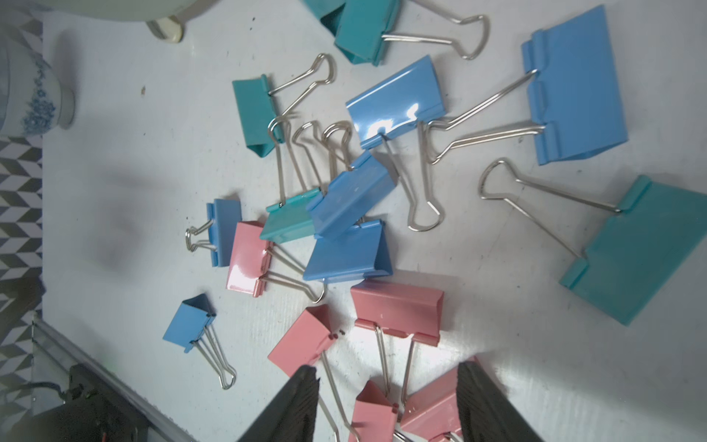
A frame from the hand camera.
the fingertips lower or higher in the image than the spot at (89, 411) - Higher.
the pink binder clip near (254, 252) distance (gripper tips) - 12.3cm.
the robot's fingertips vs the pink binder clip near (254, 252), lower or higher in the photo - Lower.
